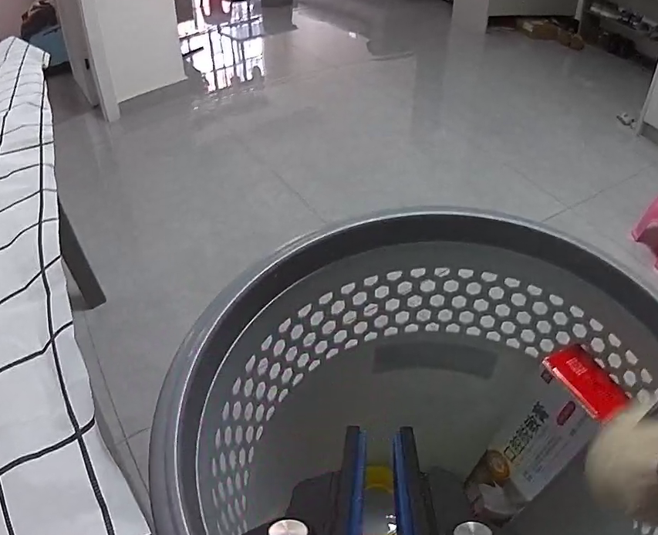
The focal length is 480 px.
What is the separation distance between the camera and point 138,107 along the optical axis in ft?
7.053

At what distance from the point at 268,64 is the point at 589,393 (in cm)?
257.2

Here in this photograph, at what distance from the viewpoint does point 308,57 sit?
8.232 feet

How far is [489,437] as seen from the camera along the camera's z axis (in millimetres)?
323

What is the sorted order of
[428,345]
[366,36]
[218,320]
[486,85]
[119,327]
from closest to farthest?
[218,320] < [428,345] < [119,327] < [486,85] < [366,36]

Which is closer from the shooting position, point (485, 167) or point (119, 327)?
point (119, 327)

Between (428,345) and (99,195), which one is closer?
(428,345)

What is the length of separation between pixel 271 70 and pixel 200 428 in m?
2.480

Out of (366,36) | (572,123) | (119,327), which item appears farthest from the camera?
(366,36)

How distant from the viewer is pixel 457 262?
0.890 ft

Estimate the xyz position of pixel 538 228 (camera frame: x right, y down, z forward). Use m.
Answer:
(0.117, -0.024, 0.247)

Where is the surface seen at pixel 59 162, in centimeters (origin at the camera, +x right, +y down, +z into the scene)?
(-120.1, -49.1, 182.5)

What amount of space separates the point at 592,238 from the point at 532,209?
0.221 m

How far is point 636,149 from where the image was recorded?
1791 millimetres

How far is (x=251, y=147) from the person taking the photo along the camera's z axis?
5.766ft

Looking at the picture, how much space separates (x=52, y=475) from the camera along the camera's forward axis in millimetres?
129

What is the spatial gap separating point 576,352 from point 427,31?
3180 mm

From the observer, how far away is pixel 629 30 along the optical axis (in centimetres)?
275.4

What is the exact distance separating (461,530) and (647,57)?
3.907 meters

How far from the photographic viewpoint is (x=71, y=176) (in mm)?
1724

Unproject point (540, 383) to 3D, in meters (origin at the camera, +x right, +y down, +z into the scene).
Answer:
(0.123, 0.066, 0.250)

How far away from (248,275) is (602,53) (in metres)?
3.758

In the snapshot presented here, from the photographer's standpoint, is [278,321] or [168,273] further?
[168,273]
